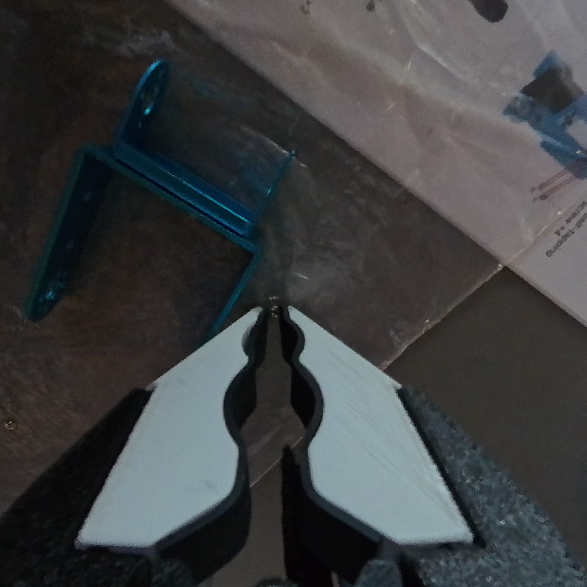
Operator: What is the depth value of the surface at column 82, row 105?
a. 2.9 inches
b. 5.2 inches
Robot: b
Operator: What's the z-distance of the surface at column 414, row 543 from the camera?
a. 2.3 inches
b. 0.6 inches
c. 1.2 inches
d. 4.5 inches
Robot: a
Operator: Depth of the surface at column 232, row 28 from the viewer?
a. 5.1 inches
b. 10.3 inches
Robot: a
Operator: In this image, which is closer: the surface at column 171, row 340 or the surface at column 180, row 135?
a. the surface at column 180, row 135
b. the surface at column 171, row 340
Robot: a
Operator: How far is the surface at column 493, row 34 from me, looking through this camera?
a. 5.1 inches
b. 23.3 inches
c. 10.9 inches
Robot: a
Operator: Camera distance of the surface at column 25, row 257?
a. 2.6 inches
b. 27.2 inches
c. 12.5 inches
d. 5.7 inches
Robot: d
